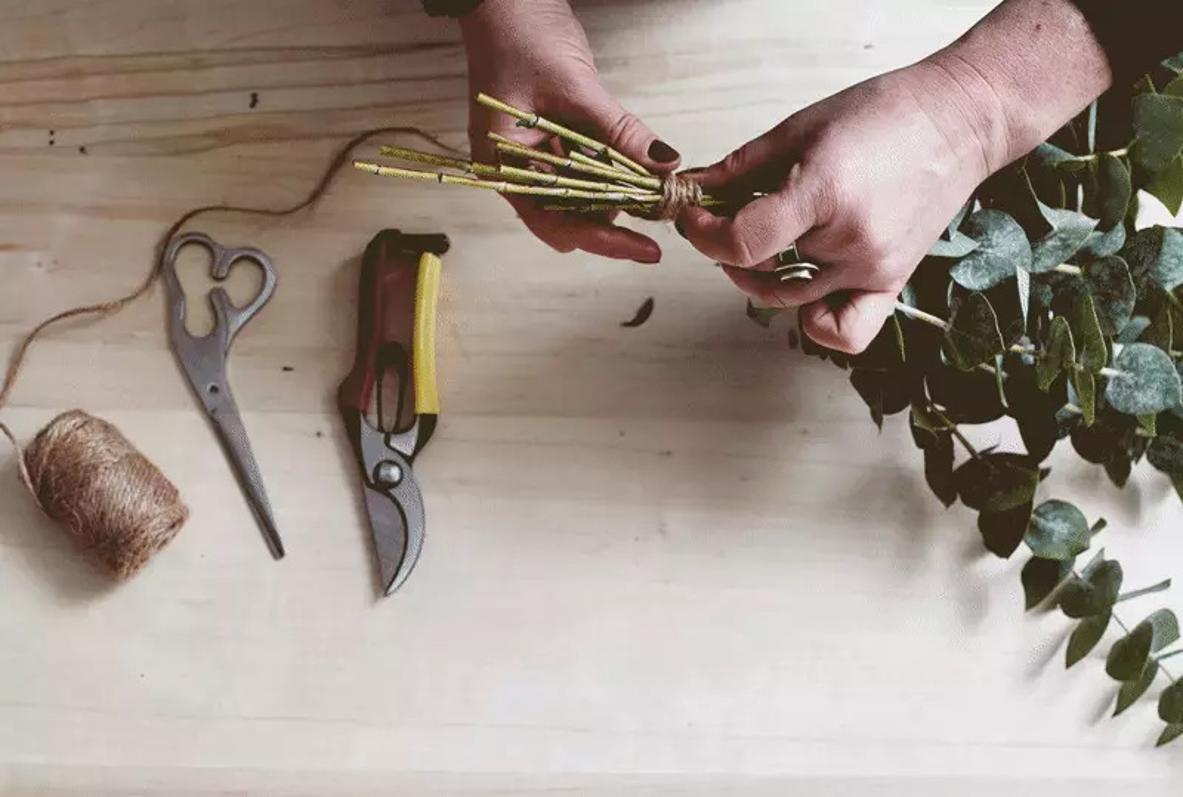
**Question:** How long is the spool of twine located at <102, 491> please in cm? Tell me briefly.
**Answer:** About 8.9 centimeters, I think.

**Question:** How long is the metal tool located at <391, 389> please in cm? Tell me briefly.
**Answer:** About 19.8 centimeters, I think.

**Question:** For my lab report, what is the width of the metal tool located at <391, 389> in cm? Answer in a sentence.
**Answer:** My estimate is 5.2 centimeters.

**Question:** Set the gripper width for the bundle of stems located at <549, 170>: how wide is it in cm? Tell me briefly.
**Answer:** 3.7 centimeters

